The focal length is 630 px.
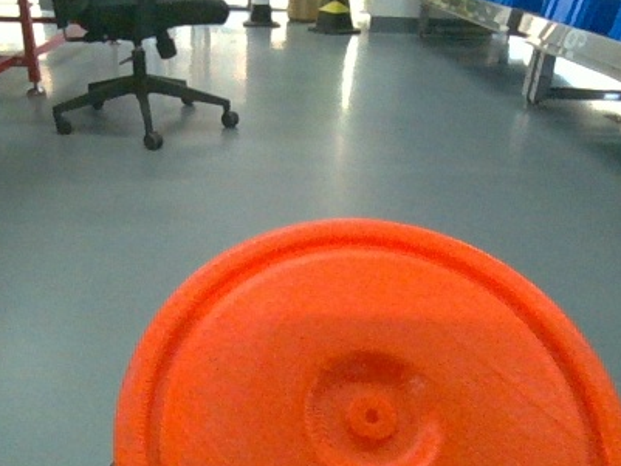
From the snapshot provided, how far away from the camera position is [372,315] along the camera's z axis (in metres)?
0.064

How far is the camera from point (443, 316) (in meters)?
0.064

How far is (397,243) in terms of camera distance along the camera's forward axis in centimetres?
6.7

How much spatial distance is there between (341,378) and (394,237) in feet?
0.053

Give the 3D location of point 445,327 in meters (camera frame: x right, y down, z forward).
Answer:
(0.014, 0.010, 0.064)

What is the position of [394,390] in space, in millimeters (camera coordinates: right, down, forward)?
(8, 16, 63)

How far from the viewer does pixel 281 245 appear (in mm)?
67

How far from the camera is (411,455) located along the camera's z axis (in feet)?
0.205

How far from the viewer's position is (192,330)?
0.063 m

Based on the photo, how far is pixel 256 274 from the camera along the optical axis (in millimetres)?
66

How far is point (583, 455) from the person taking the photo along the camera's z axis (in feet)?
0.207

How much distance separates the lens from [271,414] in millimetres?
62

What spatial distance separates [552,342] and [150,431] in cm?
4.2

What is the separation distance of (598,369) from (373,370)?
2.4cm

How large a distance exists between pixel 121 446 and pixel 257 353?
17 millimetres

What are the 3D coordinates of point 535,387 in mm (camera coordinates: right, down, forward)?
(23, 16, 64)
